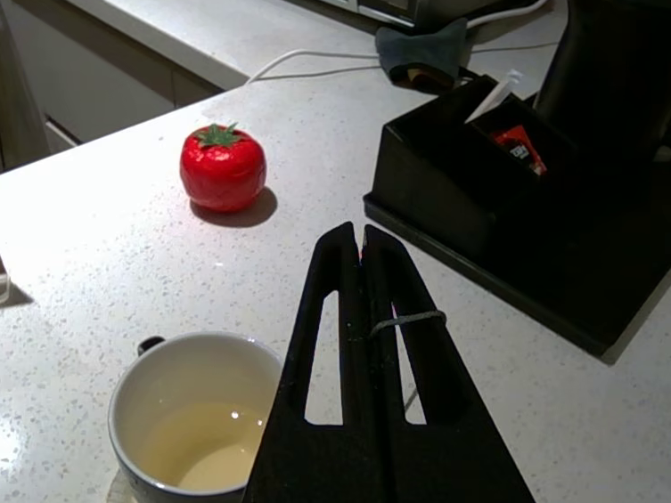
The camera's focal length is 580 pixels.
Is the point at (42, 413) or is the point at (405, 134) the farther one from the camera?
The point at (405, 134)

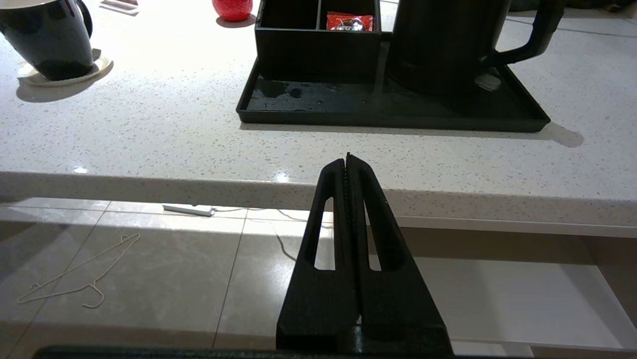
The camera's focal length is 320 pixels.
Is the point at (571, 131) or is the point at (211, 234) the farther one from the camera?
The point at (211, 234)

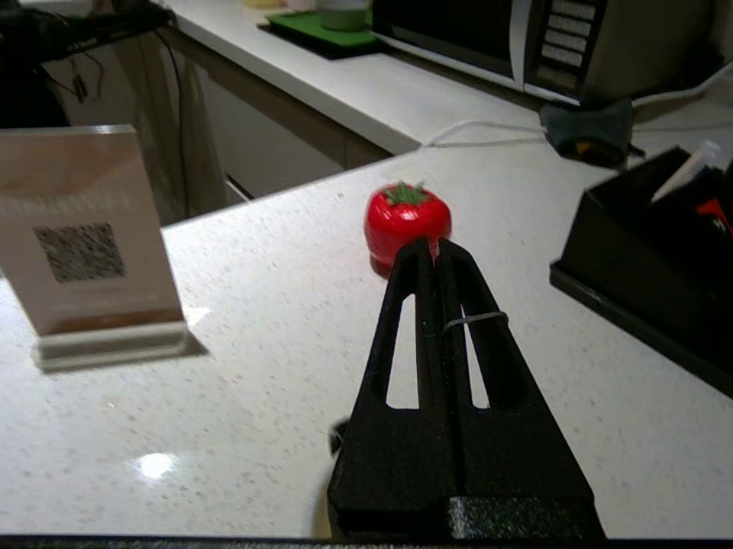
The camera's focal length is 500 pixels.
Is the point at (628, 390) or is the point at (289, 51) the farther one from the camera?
The point at (289, 51)

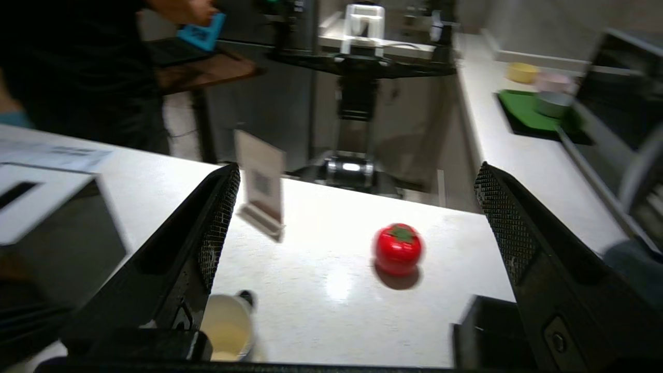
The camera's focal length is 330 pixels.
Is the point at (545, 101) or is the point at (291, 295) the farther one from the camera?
The point at (545, 101)

